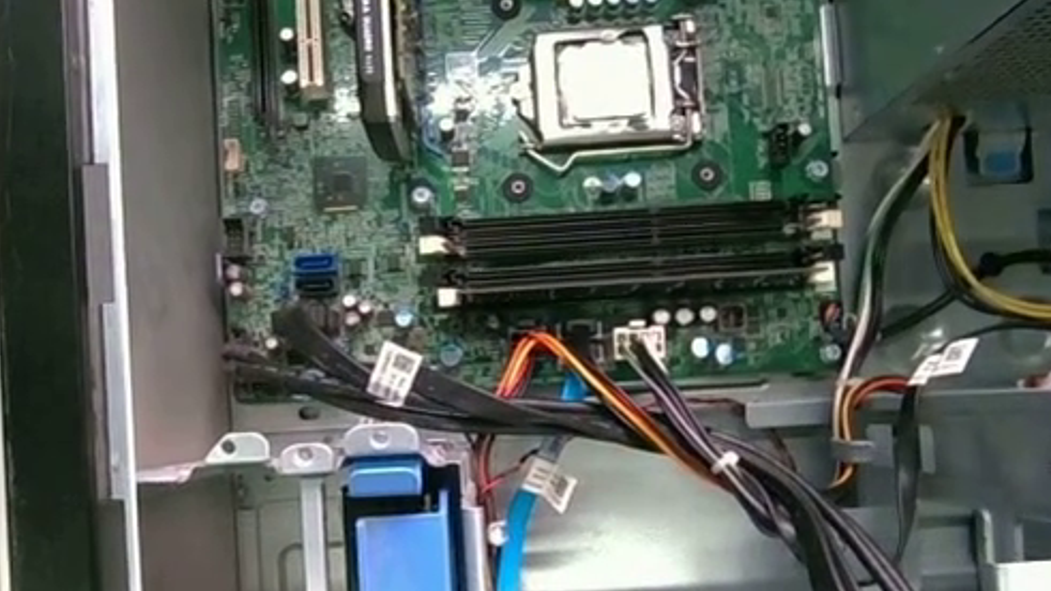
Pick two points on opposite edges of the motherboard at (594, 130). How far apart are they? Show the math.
Actual size: about 24.2 cm
Endpoints: (221, 130), (827, 130)
Apparent size = 827 - 221 = 606 px
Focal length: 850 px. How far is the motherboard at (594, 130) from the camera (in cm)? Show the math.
Depth = focal length * actual size / apparent size = 850 * 24.2 / 606 = 33.9 cm
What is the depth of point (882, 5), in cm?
30.4
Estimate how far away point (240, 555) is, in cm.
35.3
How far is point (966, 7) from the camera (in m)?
0.251
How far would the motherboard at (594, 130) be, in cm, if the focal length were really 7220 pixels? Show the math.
Depth = focal length * actual size / apparent size = 7220 * 24.2 / 606 = 288.3 cm
